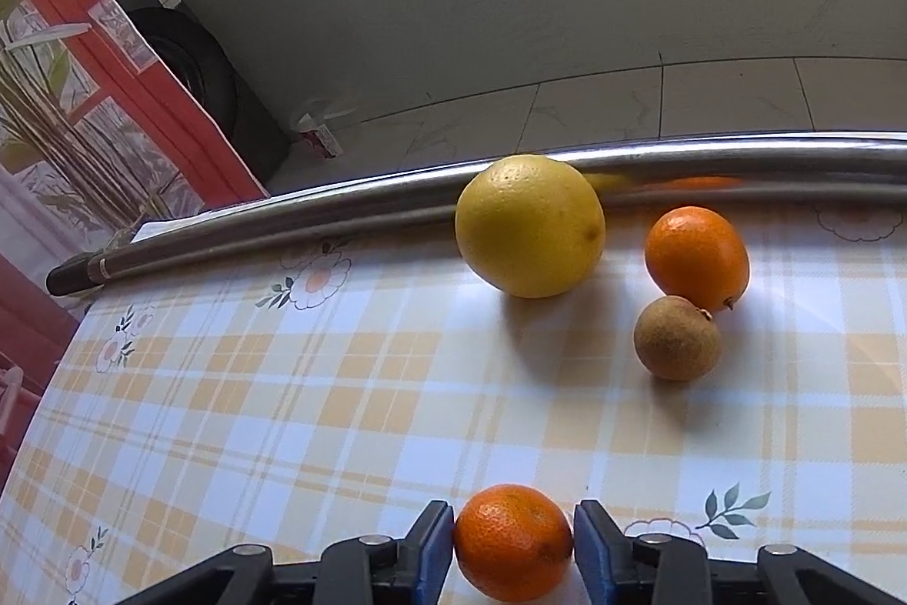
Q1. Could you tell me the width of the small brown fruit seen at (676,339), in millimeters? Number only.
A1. 29

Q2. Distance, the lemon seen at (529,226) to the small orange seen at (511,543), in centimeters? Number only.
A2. 11

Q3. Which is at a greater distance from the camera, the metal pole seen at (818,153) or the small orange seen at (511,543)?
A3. metal pole

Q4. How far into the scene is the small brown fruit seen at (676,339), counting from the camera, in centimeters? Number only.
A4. 17

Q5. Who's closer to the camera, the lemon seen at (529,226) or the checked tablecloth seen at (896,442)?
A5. checked tablecloth

